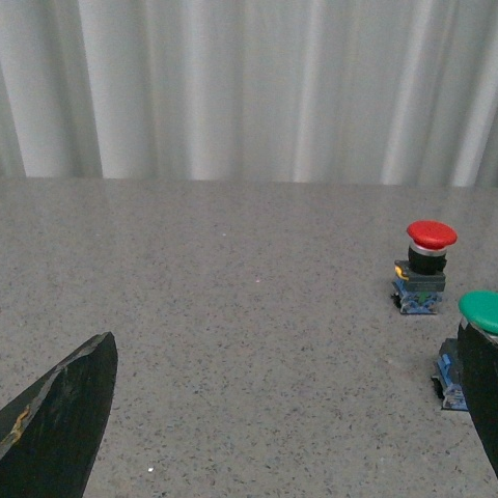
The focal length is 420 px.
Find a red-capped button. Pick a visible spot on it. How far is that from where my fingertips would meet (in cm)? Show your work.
Where the fingertips would meet: pixel (284, 330), depth ≈ 10.2 cm
Red-capped button: pixel (431, 233), depth ≈ 33.1 cm
Forward = object depth − fingertip depth = 33.1 − 10.2 = 22.9 cm
Right of the fingertips ≈ 14.1 cm
Down from the fingertips ≈ -3.5 cm
Total distance = √(forward² + right² + down²) = √(22.9² + 14.1² + (-3.5)²) = 27.1 cm
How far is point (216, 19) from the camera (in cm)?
56.6
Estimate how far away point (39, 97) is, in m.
0.623
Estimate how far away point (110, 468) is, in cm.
23.6
